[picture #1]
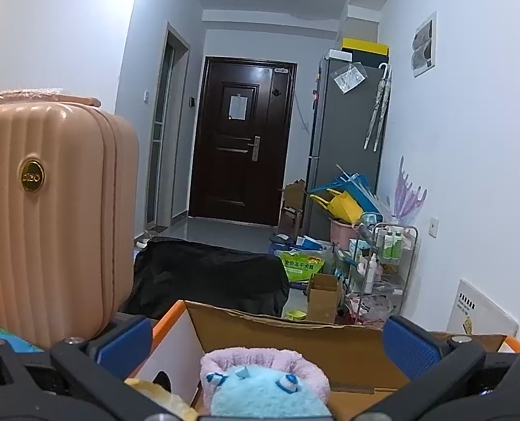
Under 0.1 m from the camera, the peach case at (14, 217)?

no

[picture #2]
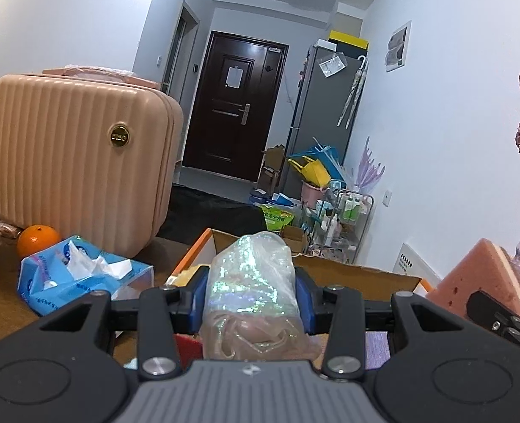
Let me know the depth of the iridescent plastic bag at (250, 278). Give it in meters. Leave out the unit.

0.12

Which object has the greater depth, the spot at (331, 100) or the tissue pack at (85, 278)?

spot at (331, 100)

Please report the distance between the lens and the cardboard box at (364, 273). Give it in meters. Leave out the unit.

0.43

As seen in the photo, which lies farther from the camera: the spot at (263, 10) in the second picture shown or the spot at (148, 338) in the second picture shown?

spot at (263, 10) in the second picture shown

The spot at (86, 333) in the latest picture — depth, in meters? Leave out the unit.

0.07

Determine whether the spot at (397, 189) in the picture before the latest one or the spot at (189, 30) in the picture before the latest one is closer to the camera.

spot at (397, 189) in the picture before the latest one

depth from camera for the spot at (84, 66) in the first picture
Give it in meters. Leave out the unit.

2.31

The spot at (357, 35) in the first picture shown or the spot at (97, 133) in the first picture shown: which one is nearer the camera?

spot at (97, 133) in the first picture shown

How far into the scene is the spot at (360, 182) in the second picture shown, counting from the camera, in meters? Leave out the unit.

2.26

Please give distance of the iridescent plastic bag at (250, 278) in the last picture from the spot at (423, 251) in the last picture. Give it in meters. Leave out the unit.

1.34

